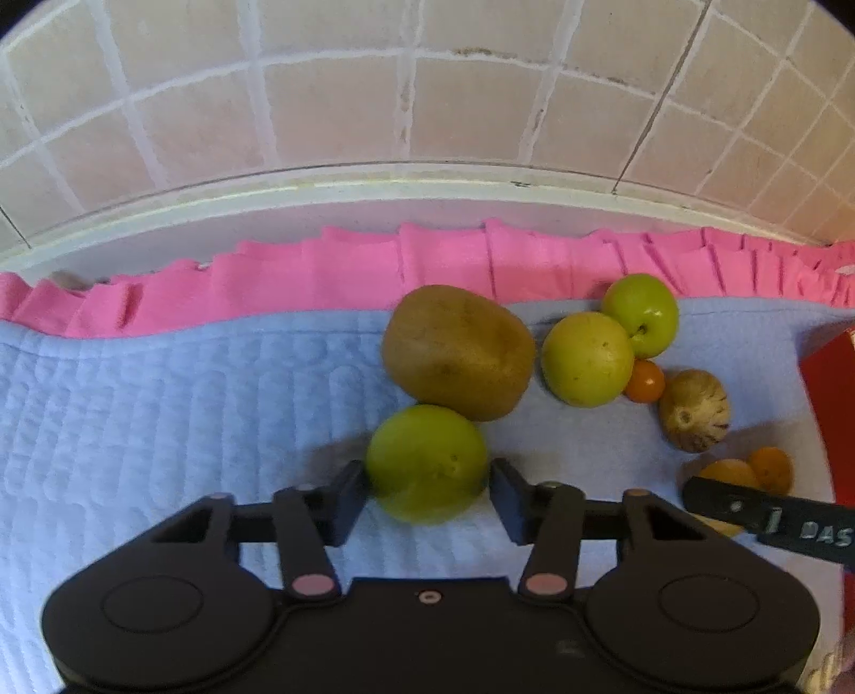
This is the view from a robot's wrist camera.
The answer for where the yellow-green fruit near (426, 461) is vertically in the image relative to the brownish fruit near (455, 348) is down.
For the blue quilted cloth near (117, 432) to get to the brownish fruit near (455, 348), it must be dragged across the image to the right.
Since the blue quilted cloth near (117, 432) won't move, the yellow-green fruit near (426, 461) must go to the left in the image to meet it.
